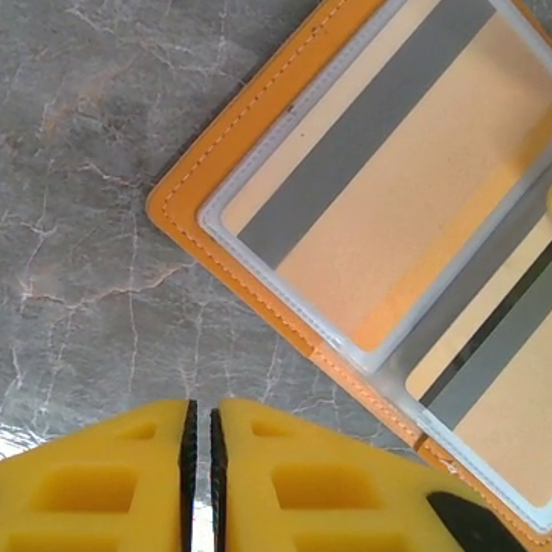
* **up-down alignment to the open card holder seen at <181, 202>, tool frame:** up: 10 mm
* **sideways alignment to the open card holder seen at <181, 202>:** left: 6 mm
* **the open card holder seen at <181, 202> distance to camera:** 142 mm
